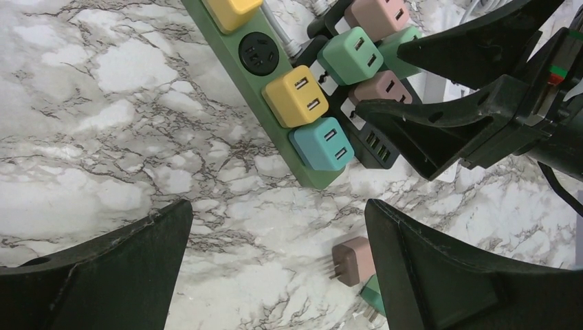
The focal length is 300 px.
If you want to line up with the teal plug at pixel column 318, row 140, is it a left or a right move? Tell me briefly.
right

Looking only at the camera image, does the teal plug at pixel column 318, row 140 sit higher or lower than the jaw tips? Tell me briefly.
The teal plug at pixel column 318, row 140 is higher in the camera image.

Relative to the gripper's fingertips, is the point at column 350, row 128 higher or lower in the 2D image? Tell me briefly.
In the 2D image, the point at column 350, row 128 appears higher than the gripper's fingertips.

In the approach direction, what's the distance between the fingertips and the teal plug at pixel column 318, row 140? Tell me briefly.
8.4cm forward.

